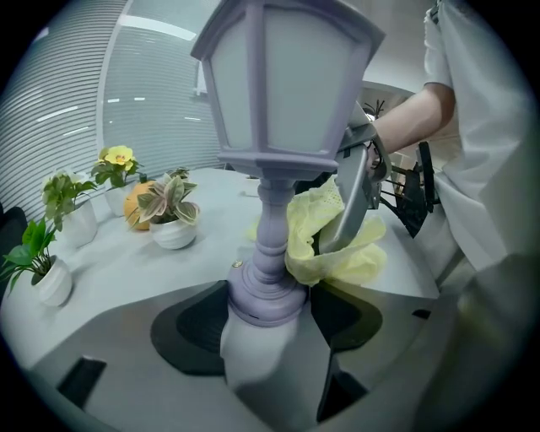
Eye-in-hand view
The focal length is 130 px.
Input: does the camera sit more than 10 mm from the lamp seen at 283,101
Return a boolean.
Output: True
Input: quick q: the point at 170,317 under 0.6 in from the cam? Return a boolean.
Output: False
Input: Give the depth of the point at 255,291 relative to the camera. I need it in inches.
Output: About 3.1 in
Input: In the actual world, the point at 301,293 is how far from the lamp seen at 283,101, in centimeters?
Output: About 11.0 cm
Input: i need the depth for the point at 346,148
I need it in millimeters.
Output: About 96 mm
